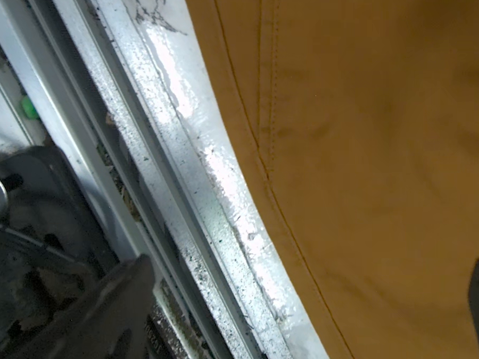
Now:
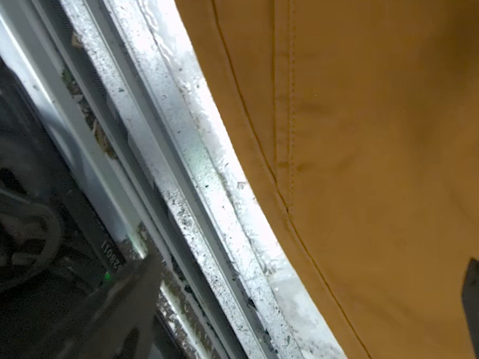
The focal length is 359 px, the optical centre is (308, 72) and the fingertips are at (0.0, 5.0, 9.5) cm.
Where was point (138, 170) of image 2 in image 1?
[159, 231]
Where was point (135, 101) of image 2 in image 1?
[158, 167]
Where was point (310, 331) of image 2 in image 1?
out of view
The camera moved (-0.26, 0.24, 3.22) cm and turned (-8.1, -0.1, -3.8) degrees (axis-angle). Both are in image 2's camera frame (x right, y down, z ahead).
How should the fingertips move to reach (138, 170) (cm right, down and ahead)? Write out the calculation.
Match in image 1: (159, 231)
Lens distortion: small
Without the rotation = (159, 231) rotated by (8.1, 0.1, 3.8) degrees = (159, 164)
Shift in x = 159 - 138 = 21 px
Pixels from centre = 159 - 308 = -149 px
Depth = (focal length * move right - pixels from centre * move ahead) / shift = (359 * (-0.26) - (-149) * 3.22) / 21 = (-93.34 - (-479.78)) / 21 = 386.44 / 21 = 18.4 cm
Right of the camera: about -8.7 cm
Down from the camera: about 4.7 cm
Offset = (right, down, depth) - fingertips = (-8.7, 4.7, 18.4) - (0.0, 5.0, 9.5) = (-8.7, -0.3, 8.9) cm
If I closed now, would that point be between the fingertips? no
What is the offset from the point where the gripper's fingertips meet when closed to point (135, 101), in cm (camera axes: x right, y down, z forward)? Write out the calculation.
Match in image 1: (158, 167)
Lens distortion: small
Without the rotation = (158, 167) rotated by (8.1, 0.1, 3.8) degrees = (158, 105)
Shift in x = 158 - 135 = 23 px
Pixels from centre = 158 - 308 = -150 px
Depth = (focal length * move right - pixels from centre * move ahead) / shift = (359 * (-0.26) - (-150) * 3.22) / 23 = (-93.34 - (-483)) / 23 = 389.66 / 23 = 16.9 cm
Right of the camera = (x - centre x) * depth / focal length = (135 - 308) * 16.9 / 359 = -8.1 cm
Down from the camera = (y - centre y) * depth / focal length = (101 - 72) * 16.9 / 359 = 1.4 cm
Offset = (right, down, depth) - fingertips = (-8.1, 1.4, 16.9) - (0.0, 5.0, 9.5) = (-8.1, -3.6, 7.4) cm
If I closed now, would that point be between the fingertips? no
